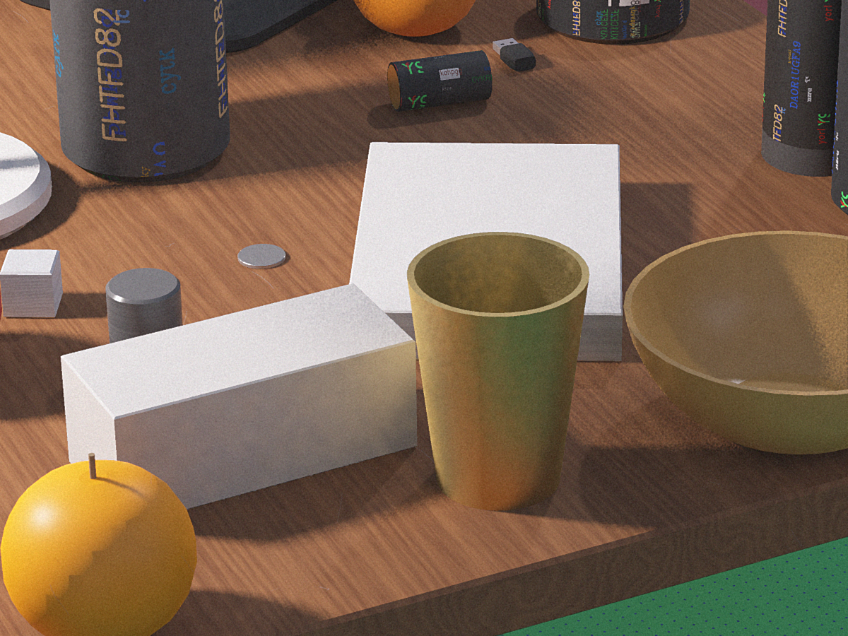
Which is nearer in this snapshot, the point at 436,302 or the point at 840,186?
the point at 436,302

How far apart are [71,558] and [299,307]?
20.9 centimetres

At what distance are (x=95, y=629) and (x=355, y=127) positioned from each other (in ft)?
1.635

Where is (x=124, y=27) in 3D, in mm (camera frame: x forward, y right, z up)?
(1474, -145, 141)

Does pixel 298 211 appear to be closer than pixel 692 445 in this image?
No

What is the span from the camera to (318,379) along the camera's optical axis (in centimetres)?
125.2

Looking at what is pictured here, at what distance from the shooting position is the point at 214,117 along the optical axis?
152.0 cm

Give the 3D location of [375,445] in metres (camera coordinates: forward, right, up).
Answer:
(1.280, -0.020, -0.054)

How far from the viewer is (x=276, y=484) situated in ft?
4.150

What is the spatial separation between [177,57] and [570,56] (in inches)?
10.17

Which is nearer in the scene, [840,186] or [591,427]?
[591,427]

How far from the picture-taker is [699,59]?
1644 millimetres

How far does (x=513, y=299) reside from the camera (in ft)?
4.140

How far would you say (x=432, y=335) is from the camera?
1.210 meters

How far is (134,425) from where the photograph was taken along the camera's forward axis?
1.219m

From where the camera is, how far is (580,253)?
4.568 ft

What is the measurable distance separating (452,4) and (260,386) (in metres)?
0.460
